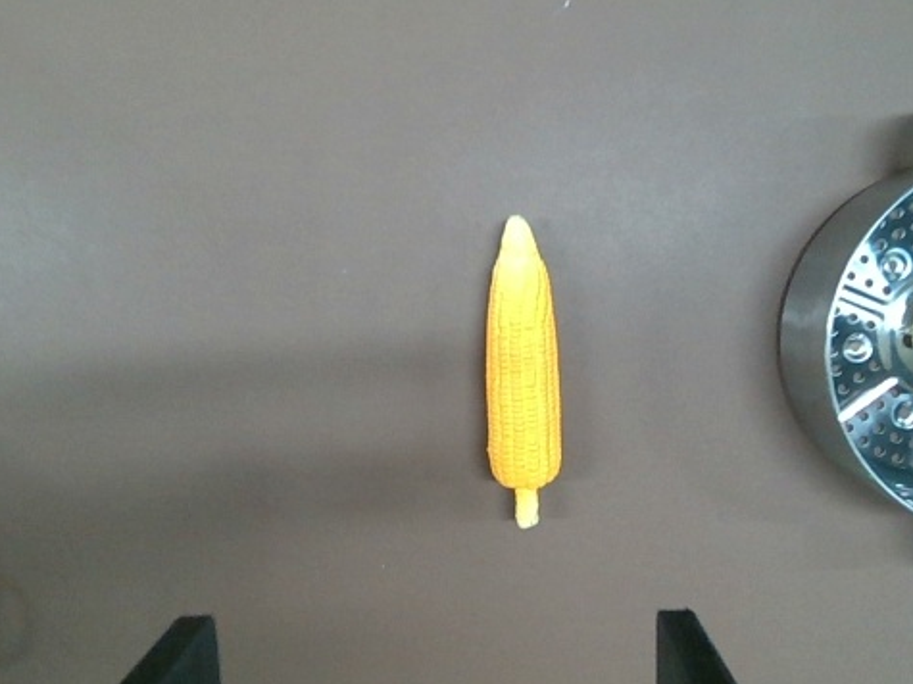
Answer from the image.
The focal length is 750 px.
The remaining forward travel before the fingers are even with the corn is 317 mm.
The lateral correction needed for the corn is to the right.
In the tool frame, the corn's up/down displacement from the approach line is 31 mm up.
